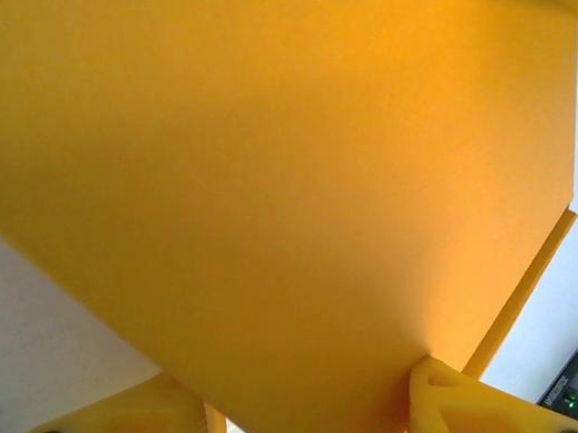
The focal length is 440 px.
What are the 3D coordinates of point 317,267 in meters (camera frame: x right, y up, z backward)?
(0.005, -0.008, -0.072)

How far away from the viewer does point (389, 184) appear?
77 mm

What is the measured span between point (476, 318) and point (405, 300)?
0.038 metres

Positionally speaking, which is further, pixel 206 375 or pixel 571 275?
pixel 571 275

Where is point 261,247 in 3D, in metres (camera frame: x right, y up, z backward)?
(-0.004, -0.005, -0.066)

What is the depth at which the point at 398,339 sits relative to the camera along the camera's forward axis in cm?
8.7

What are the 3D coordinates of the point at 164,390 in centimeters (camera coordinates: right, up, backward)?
(-2.2, -3.1, -7.6)

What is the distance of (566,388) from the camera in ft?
1.354

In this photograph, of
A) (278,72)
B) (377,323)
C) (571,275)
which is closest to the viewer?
(278,72)

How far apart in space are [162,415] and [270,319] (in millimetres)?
23

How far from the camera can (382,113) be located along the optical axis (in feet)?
0.238

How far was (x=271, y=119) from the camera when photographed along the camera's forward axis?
0.203 ft

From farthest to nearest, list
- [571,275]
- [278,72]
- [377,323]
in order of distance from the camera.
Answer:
1. [571,275]
2. [377,323]
3. [278,72]

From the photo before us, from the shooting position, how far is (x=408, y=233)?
82 mm

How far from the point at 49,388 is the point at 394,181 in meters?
0.077

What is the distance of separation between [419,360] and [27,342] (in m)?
0.078

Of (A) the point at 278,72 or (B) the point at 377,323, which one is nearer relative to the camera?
(A) the point at 278,72

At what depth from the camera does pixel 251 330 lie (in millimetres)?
69

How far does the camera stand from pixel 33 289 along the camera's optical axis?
7.7 cm

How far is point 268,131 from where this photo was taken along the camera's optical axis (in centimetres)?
6.2

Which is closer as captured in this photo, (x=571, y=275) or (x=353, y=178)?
(x=353, y=178)
